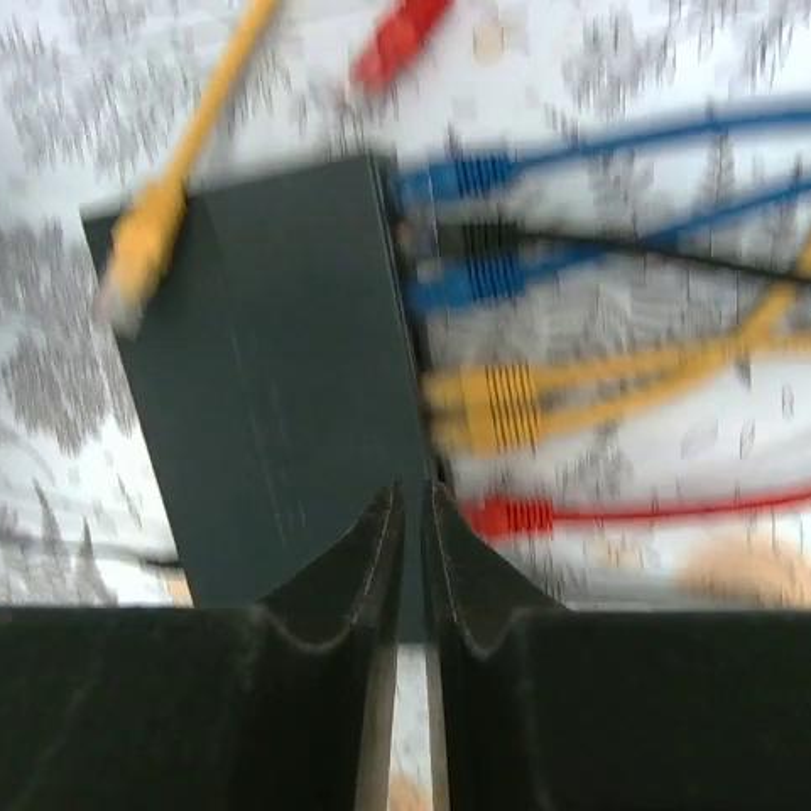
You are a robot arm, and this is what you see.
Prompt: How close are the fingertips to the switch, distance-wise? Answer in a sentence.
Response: The fingertips are 8 centimetres from the switch.

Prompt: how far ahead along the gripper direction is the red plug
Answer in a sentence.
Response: It's 3 centimetres.

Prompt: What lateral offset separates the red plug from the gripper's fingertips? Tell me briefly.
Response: 3 centimetres to the right, roughly.

